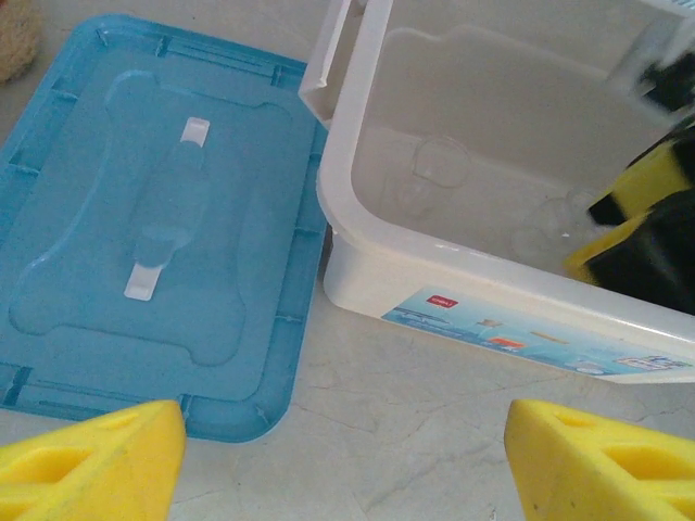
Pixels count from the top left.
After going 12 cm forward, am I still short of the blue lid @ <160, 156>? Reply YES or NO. YES
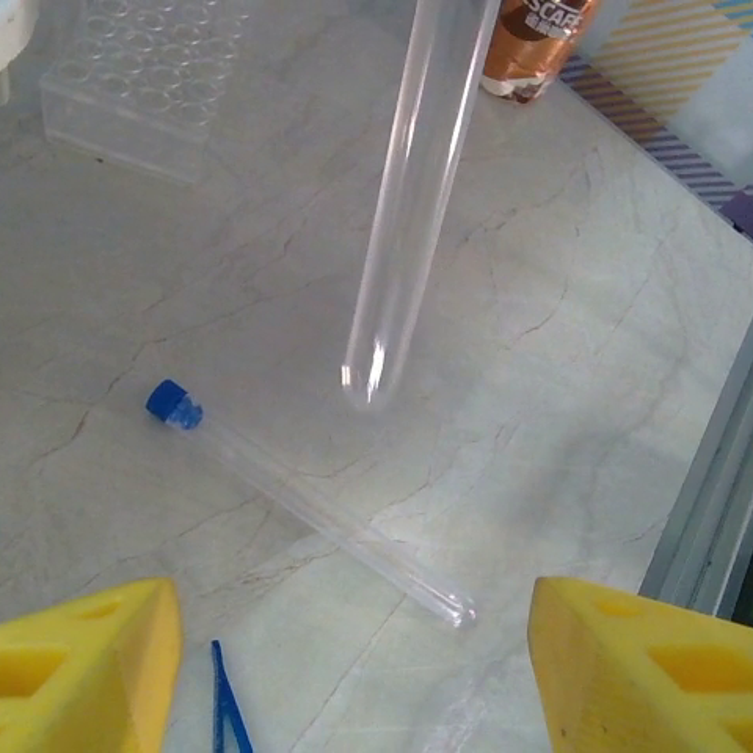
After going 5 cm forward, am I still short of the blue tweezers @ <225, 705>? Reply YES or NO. YES
